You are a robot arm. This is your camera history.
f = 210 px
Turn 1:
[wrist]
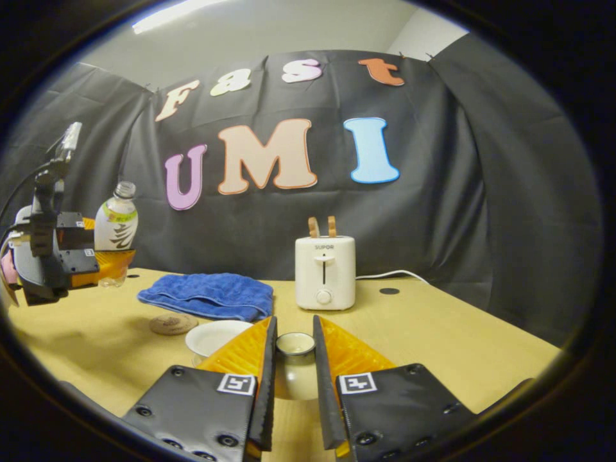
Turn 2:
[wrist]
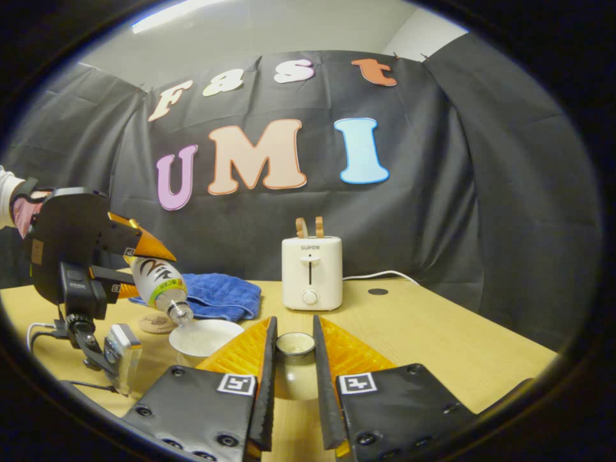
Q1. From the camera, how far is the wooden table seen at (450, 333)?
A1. It's about 9.3 inches away.

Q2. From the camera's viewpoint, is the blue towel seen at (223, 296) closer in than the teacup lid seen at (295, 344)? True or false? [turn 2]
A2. False.

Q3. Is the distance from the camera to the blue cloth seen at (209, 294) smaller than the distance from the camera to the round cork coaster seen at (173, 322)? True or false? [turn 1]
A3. False.

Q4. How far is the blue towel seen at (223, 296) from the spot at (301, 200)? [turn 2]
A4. That's roughly 19.2 inches.

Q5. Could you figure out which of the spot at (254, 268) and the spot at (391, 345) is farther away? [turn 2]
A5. The spot at (254, 268) sits farther back.

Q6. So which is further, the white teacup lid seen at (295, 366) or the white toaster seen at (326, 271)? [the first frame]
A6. I'd go with the white toaster.

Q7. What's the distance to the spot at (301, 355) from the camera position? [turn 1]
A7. The spot at (301, 355) sits about 4.0 inches away.

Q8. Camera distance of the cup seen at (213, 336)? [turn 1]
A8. The camera is 7.3 inches from the cup seen at (213, 336).

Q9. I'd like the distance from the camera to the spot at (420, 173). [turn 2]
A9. 27.7 inches, roughly.

